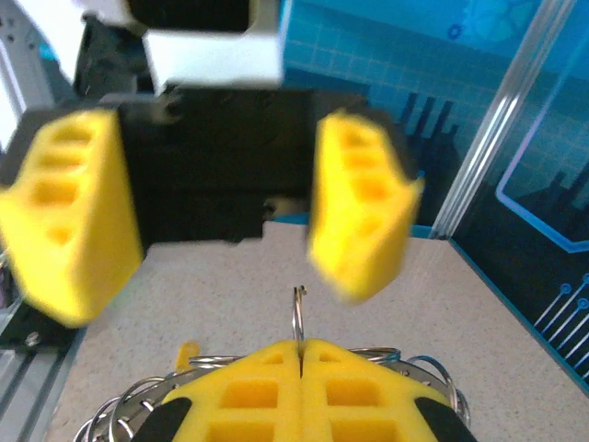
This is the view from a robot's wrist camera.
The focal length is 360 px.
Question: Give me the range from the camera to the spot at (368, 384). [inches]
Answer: 2.8 in

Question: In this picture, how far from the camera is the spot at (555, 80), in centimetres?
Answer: 69.3 cm

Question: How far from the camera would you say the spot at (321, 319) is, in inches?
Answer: 21.5 in

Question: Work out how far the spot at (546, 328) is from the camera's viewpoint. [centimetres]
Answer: 65.0 cm

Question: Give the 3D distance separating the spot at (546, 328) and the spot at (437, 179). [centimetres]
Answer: 38.9 cm

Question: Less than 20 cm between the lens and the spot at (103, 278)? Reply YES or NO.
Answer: YES

